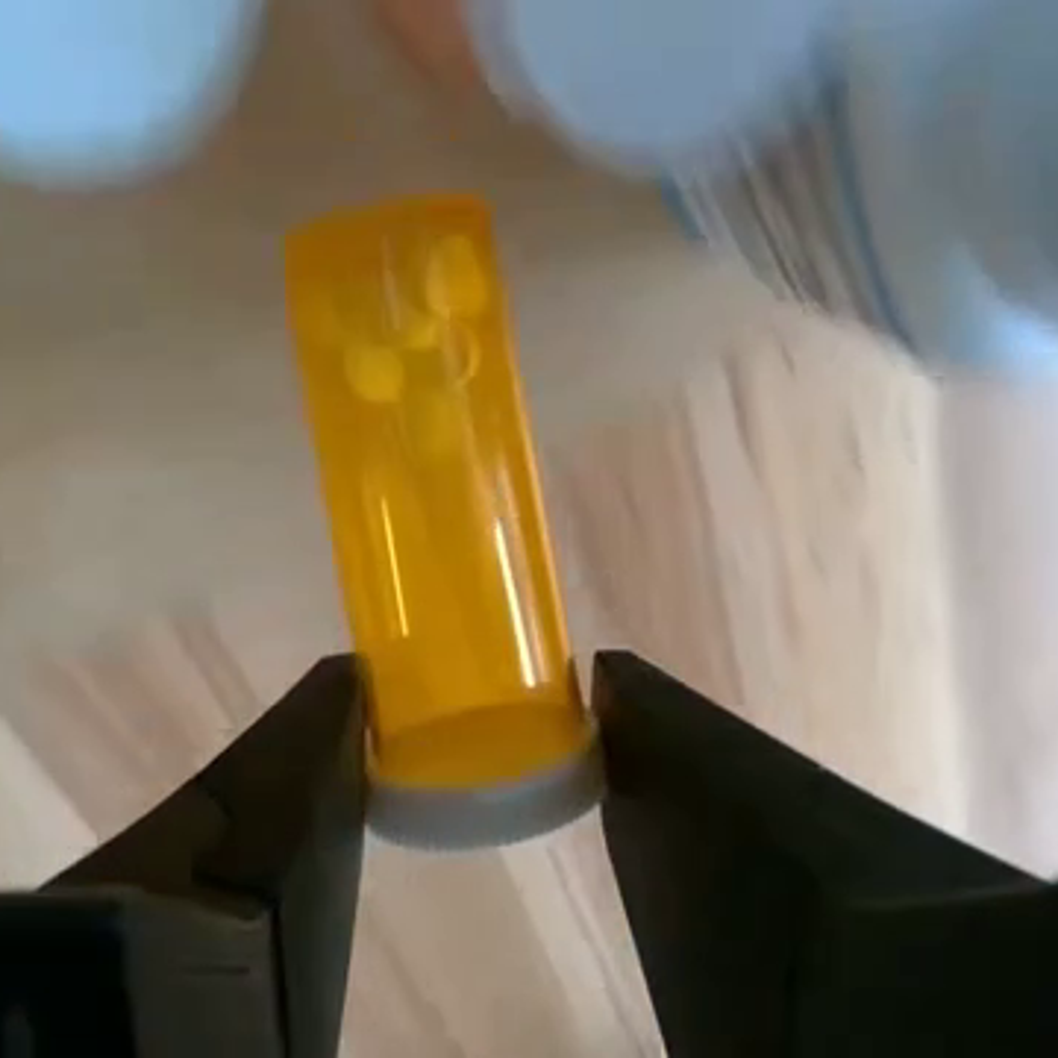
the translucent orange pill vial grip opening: 21 mm
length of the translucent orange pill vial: 65 mm
